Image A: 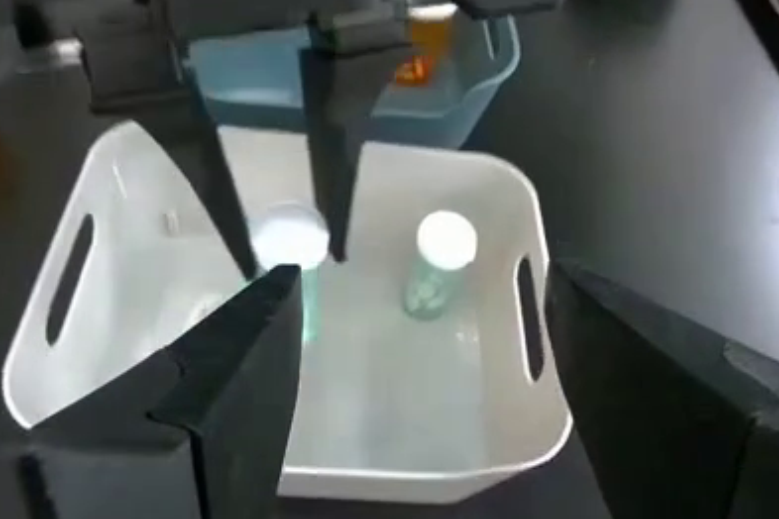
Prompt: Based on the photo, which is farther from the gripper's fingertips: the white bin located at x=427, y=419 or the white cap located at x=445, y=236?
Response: The white bin

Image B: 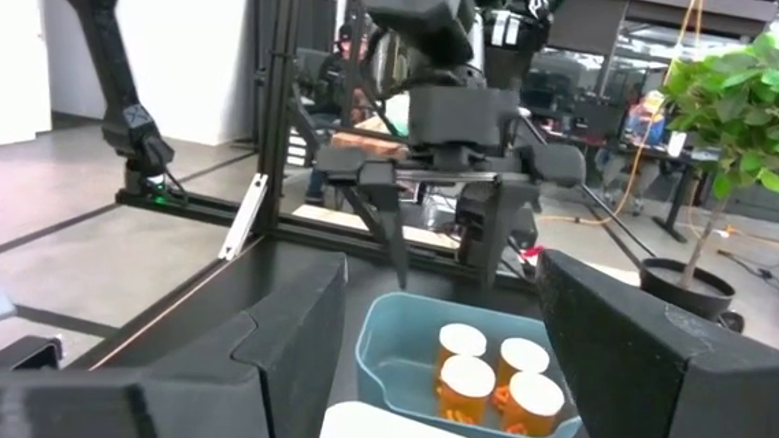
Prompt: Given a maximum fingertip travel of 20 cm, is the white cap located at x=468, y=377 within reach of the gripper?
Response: No

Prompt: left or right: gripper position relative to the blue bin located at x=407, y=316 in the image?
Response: Right

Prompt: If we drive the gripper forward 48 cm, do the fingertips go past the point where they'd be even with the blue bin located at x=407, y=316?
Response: Yes

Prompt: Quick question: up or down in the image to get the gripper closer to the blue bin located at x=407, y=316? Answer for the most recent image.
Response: Down

